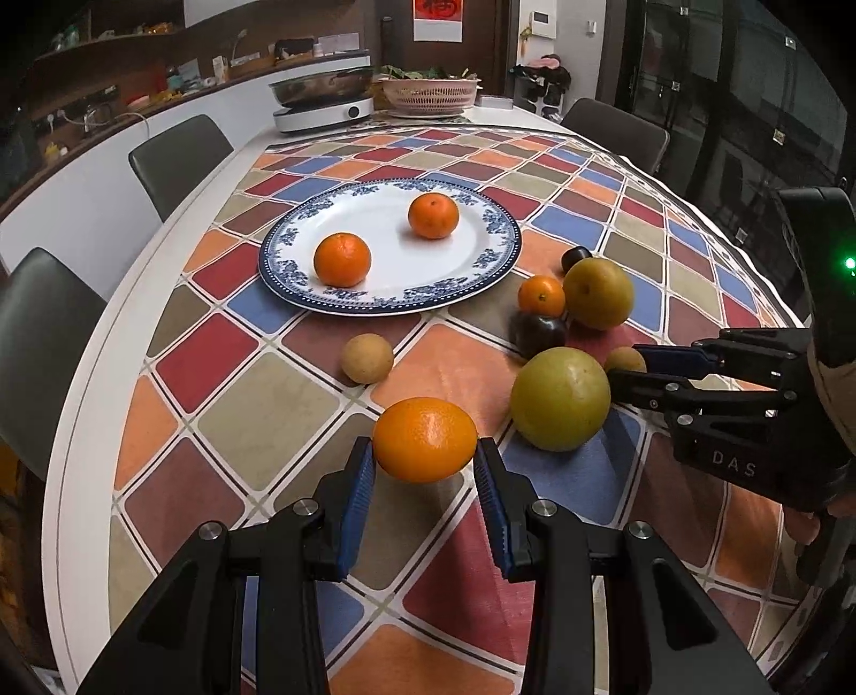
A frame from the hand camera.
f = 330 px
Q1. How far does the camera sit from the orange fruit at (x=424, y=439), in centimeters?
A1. Its depth is about 10cm.

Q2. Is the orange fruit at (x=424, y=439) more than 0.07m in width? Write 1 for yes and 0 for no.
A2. 0

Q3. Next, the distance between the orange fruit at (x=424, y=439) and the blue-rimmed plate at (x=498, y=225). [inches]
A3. Close to 9in.

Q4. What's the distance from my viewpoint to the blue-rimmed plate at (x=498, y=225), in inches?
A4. It's about 10in away.

